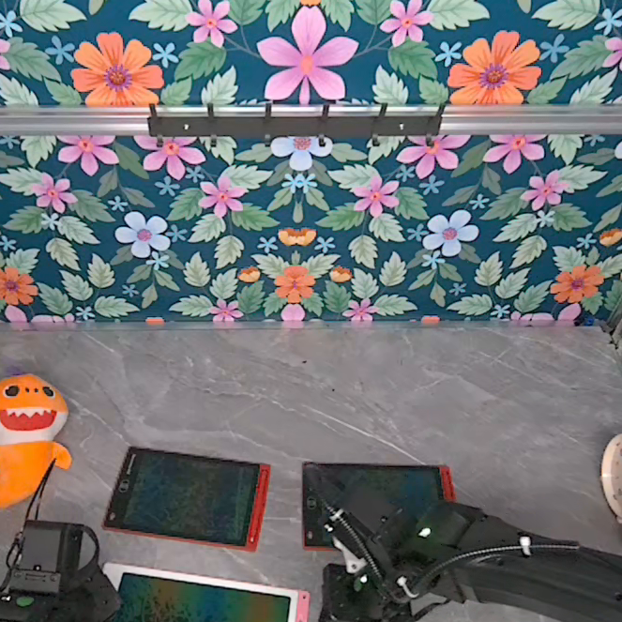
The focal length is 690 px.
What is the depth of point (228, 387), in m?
1.143
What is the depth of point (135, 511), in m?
0.992
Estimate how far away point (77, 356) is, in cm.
120.3
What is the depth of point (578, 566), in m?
0.525
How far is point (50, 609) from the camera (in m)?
0.633
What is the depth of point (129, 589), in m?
0.922
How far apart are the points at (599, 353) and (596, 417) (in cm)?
14.7
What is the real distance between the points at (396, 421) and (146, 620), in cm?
48.8
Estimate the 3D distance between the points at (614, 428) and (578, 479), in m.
0.130
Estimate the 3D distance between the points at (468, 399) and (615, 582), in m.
0.650
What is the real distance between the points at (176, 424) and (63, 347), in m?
0.274
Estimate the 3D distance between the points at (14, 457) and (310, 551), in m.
0.446
